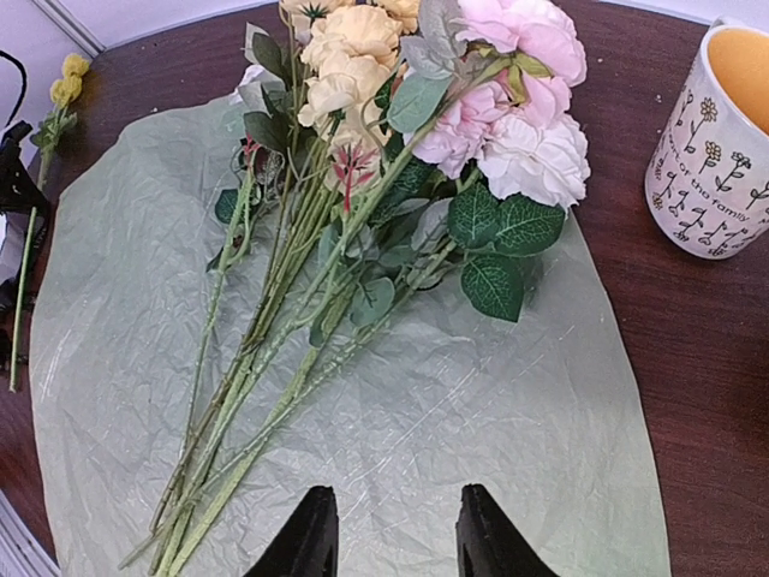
Is the gripper's right side, from the camera's view, the side facing the mug located at (709, 168)?
[a] no
[b] yes
b
If you counted objects on each side of the photo's vertical midline, which side's count, right or left, would leave out the paper located at (524, 409)?
[a] left
[b] right
a
